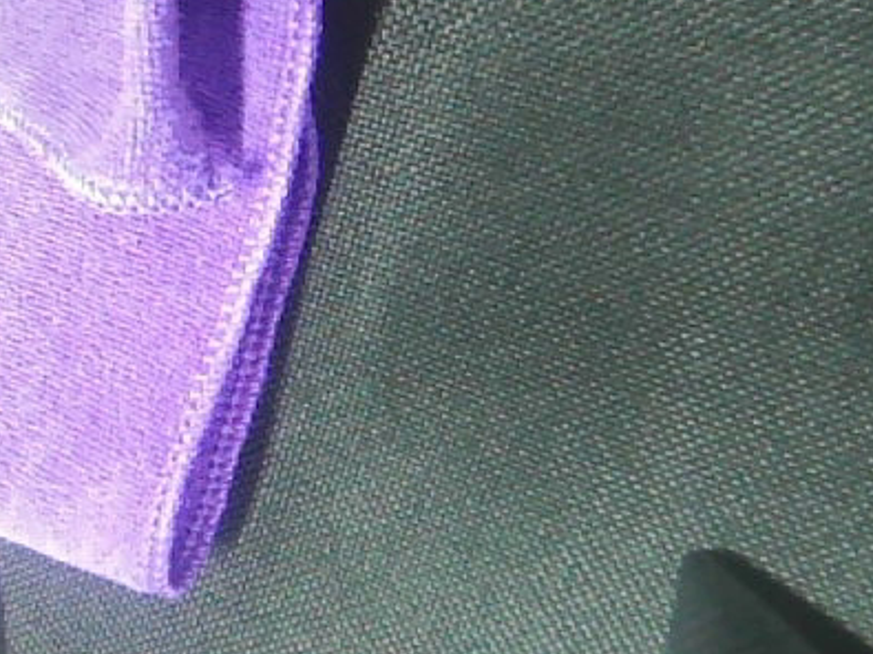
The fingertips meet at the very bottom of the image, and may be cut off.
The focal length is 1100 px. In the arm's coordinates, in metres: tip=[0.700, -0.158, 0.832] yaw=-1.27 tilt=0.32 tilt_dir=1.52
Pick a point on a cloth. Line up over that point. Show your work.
Cloth: pixel (670, 270)
Spot straight below the gripper: (450, 426)
Error right in the picture ≈ 0.033 m
Error up in the picture ≈ 0.029 m
Picture right, in the arm's axes = (cos(yaw), sin(yaw)) = (cos(-1.27), sin(-1.27)) = (0.296, -0.955)
Picture up, in the arm's axes = (-sin(yaw), cos(yaw)) = (0.955, 0.296)
Move = error right × picture right + error up × picture up = 0.033 × (0.296, -0.955) + 0.029 × (0.955, 0.296) = (0.037, -0.023) m
New position = tip + move = (0.700, -0.158) + (0.037, -0.023) = (0.737, -0.181) m
Distance to move = √(0.037² + (-0.023)²) = 0.044 m
Lined up to begin with (within 0.02 m)? 0.044 ≥ 0.02, so no
